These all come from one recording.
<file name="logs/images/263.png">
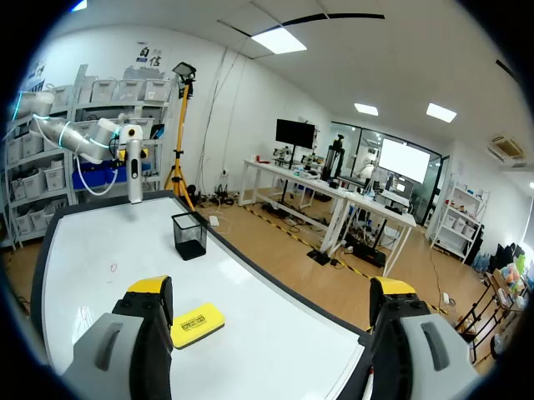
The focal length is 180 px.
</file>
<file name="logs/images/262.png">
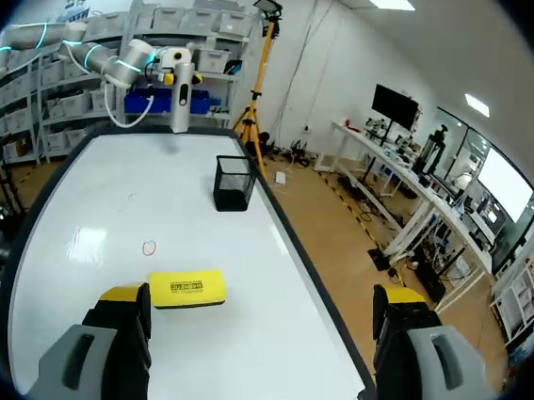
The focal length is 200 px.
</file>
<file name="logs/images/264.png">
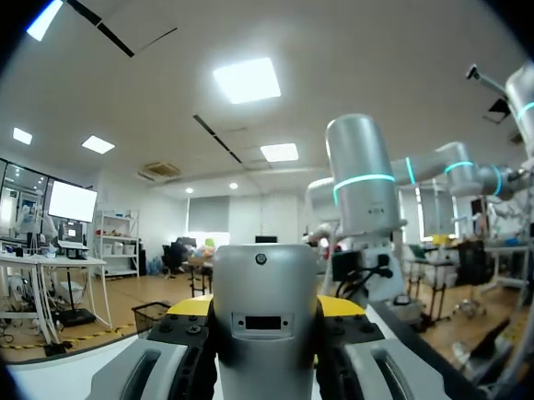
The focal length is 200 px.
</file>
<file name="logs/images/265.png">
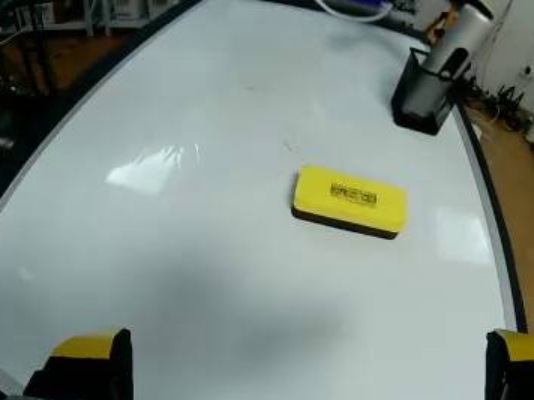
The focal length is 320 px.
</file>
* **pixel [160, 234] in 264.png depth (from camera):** 5.15 m
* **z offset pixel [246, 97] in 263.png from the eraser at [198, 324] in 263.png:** 2.54 m
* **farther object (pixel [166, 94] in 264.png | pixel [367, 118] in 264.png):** Pixel [166, 94] in 264.png
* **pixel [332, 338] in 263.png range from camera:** 0.25 m
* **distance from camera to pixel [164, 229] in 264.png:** 5.34 m
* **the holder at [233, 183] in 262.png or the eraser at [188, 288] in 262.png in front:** The eraser
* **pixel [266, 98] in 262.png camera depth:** 2.39 m
